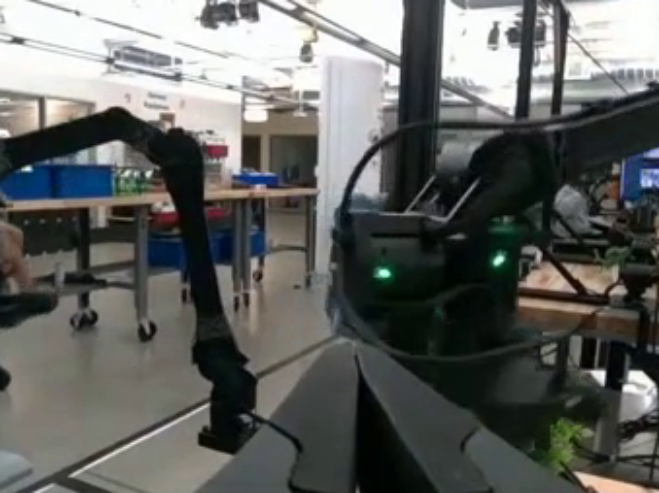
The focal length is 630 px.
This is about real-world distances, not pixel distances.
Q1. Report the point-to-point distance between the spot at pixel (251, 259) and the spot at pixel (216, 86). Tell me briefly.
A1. Looks like 5.4 ft.

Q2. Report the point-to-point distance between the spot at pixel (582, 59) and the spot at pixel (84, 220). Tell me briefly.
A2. Looks like 12.7 ft.

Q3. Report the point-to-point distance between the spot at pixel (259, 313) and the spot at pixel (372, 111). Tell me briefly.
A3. Looks like 6.7 ft.

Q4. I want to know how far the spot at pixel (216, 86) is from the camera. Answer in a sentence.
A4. I'd say 19.2 ft.

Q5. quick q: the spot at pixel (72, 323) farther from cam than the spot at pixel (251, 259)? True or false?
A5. False

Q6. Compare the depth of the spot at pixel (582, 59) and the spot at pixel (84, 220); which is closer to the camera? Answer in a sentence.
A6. The closer one is the spot at pixel (84, 220).

